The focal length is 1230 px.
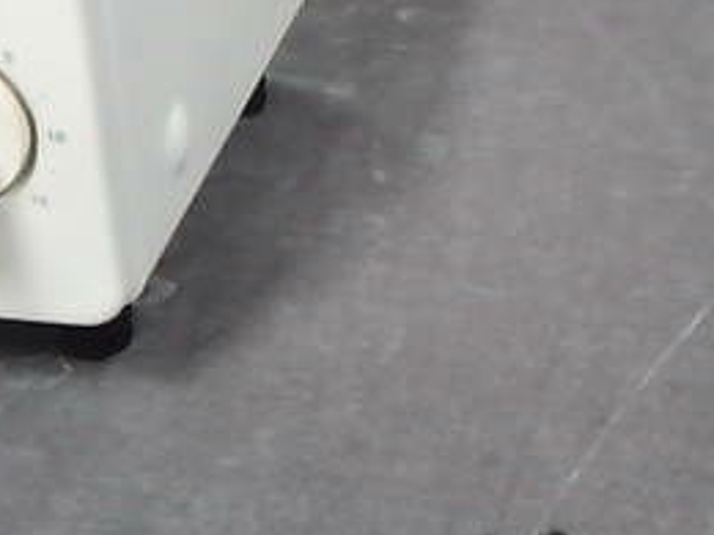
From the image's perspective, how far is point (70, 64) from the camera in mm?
265

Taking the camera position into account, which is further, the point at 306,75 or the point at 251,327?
the point at 306,75

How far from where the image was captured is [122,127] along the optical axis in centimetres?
28.5

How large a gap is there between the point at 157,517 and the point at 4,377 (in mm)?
68

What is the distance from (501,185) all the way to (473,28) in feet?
0.435

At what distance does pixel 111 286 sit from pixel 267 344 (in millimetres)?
58

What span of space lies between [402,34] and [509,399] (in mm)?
238

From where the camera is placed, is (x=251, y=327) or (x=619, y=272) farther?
(x=619, y=272)

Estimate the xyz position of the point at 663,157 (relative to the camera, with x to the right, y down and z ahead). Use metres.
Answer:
(0.109, -0.040, 0.433)

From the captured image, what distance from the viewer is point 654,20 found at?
0.538 meters

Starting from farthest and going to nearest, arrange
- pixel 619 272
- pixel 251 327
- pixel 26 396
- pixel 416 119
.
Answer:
pixel 416 119
pixel 619 272
pixel 251 327
pixel 26 396

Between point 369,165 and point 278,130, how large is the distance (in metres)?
0.040

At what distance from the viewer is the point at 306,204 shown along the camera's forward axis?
40.4cm

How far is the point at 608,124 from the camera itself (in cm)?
45.4

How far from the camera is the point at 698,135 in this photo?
1.470 feet

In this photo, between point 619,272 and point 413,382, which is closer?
point 413,382

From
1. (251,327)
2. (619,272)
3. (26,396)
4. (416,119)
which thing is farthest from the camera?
(416,119)

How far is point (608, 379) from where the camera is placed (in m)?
0.329

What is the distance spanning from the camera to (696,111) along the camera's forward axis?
463 millimetres

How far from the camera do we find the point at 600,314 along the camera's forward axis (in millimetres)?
354

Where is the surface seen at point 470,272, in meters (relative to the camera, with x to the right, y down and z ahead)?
(0.034, 0.002, 0.372)

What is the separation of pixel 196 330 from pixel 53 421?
0.159 feet

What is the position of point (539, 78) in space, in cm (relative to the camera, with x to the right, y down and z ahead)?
(7.2, -7.6, 48.7)
